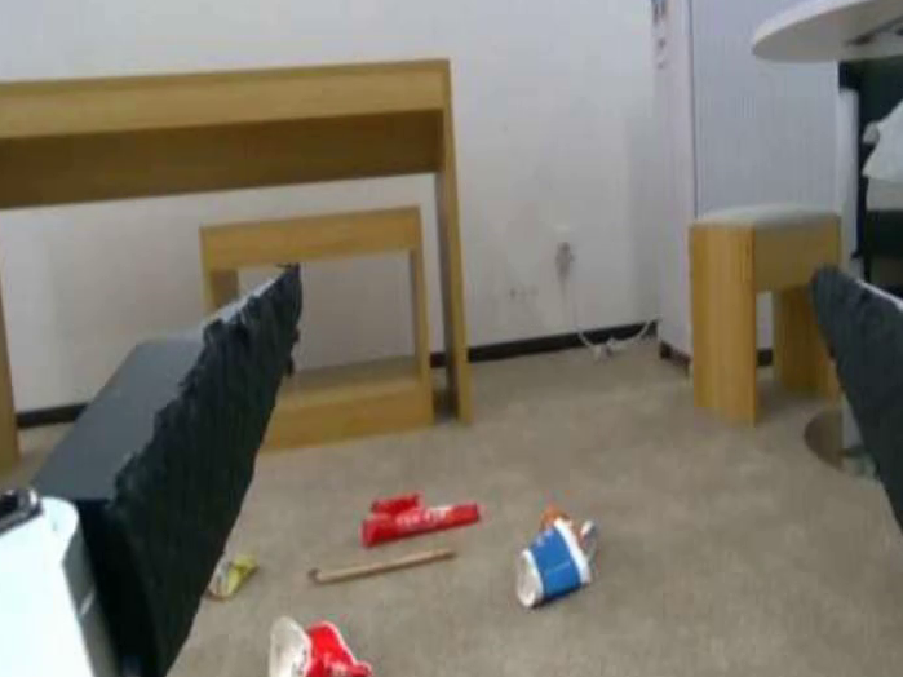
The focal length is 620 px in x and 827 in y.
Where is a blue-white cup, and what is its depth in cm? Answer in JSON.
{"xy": [553, 569], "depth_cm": 100.0}
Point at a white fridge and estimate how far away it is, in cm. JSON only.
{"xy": [751, 129], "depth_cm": 200.3}
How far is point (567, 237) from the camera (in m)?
2.511
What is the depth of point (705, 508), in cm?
124.1
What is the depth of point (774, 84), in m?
2.002
